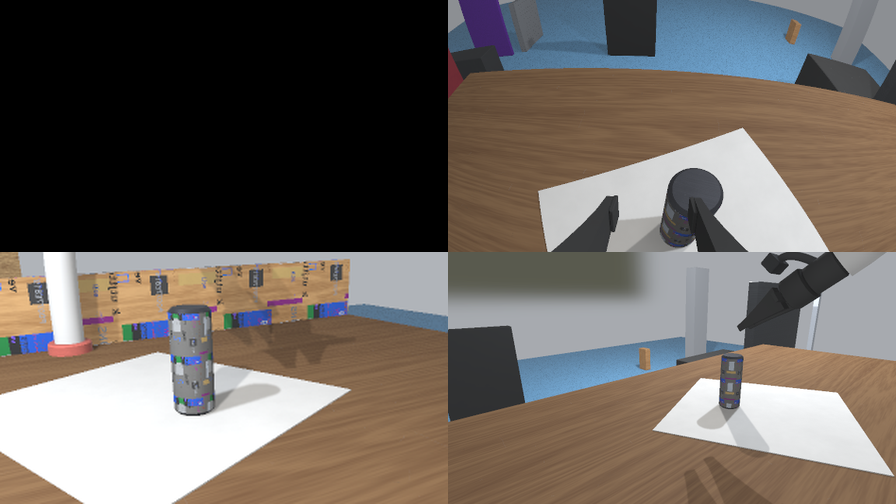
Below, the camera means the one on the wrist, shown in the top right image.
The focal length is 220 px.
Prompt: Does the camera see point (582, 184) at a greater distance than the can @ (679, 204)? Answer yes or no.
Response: yes

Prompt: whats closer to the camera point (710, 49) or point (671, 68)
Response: Looks like point (671, 68).

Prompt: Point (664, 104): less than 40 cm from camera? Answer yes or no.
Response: no

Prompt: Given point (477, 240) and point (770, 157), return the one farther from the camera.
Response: My answer is point (770, 157).

